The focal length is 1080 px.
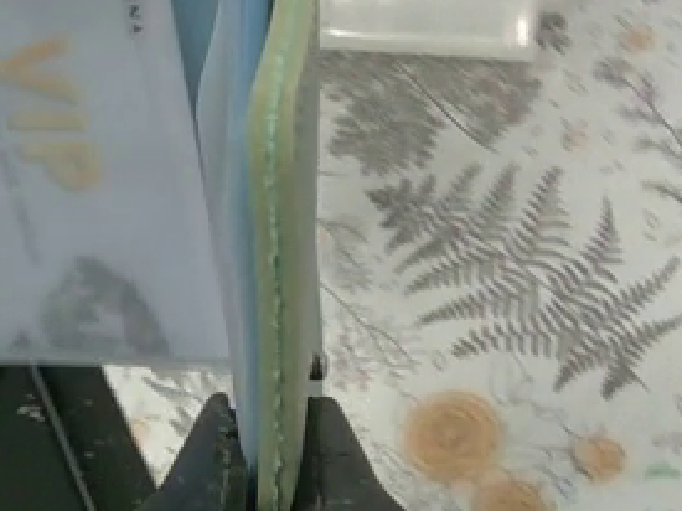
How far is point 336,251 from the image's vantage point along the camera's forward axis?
19.57 inches

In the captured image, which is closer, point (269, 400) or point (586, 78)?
point (269, 400)

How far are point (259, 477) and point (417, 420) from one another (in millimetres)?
333

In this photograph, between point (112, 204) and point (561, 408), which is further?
point (561, 408)

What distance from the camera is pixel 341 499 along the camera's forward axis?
4.04 inches

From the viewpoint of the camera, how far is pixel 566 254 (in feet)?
1.521

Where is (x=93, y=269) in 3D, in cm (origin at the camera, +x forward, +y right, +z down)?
(18.3, -4.3, 0.2)

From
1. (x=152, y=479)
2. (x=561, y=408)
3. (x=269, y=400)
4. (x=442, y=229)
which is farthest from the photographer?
(x=442, y=229)

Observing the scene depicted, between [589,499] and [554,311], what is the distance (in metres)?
0.084

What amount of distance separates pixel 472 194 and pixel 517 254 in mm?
40

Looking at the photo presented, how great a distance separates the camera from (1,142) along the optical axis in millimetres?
170

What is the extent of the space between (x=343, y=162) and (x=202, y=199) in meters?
0.362

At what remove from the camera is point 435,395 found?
438 millimetres

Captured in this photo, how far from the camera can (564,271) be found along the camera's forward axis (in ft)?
1.502

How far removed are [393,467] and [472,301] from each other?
0.270 ft

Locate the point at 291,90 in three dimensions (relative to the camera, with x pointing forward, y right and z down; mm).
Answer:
(99, -5, -15)

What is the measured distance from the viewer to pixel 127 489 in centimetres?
45.0

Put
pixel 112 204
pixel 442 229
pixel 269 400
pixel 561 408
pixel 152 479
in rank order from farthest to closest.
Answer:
pixel 442 229
pixel 152 479
pixel 561 408
pixel 112 204
pixel 269 400

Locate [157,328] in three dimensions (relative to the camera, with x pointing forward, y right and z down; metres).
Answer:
(0.189, -0.033, 0.013)

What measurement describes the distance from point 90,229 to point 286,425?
8.3 cm

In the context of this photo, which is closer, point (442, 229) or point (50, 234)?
point (50, 234)

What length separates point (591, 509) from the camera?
0.394m

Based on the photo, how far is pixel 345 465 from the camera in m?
0.114
